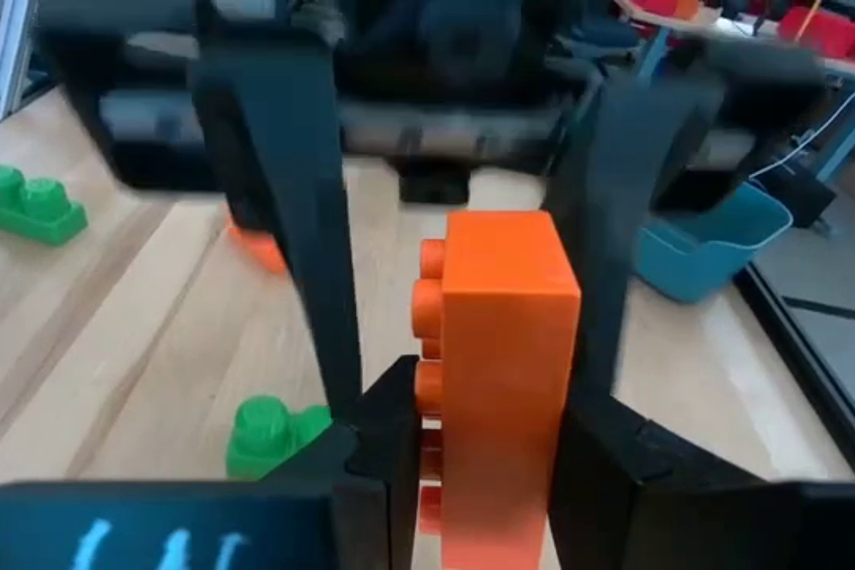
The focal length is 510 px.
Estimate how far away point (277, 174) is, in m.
0.10
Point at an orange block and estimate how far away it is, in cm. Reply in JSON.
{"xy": [509, 295], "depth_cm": 7.0}
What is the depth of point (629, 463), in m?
0.06
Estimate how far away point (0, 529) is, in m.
0.04
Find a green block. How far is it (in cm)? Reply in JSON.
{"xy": [27, 208], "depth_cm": 34.9}
